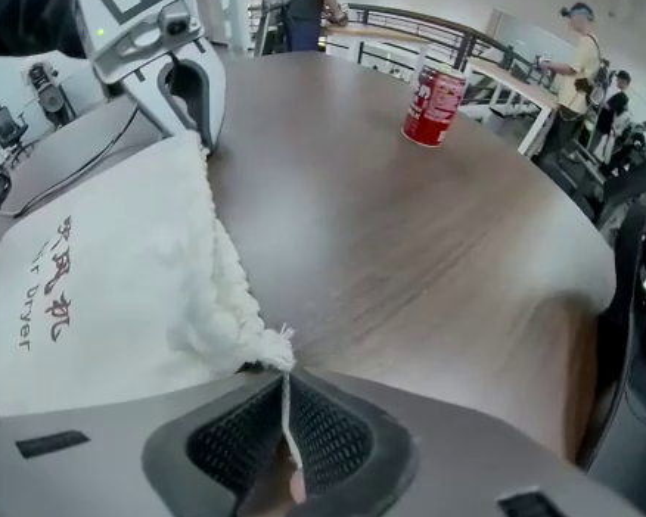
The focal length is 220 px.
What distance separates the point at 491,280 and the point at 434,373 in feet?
0.29

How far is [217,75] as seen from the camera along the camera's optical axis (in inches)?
6.20

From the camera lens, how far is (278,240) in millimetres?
147

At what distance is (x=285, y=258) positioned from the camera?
0.14 m

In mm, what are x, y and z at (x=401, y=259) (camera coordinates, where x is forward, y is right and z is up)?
(151, 54, -1)

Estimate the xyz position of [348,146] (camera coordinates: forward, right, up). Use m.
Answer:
(0.219, 0.029, 0.117)

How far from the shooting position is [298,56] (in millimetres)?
460

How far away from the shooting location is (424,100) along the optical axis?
7.81 inches

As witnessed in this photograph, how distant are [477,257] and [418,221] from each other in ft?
0.18

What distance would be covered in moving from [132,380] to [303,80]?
18.70 inches

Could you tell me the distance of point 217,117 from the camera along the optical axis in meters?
0.17

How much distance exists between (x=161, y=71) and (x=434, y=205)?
265mm

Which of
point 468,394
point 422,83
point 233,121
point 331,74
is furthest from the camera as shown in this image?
point 331,74

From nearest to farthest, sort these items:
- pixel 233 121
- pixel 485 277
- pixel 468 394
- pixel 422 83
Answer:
pixel 468 394 < pixel 485 277 < pixel 422 83 < pixel 233 121

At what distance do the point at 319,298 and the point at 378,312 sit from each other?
3.6cm

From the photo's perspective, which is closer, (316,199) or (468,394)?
(468,394)

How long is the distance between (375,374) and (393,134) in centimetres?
25.4

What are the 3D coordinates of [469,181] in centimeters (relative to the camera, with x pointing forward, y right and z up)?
(21.2, 15.7, 8.0)

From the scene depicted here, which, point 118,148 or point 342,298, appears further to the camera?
point 118,148

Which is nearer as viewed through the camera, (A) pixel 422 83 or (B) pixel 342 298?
(B) pixel 342 298

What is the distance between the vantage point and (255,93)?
295mm

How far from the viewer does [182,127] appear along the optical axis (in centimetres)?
15.7

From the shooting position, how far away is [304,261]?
0.463ft
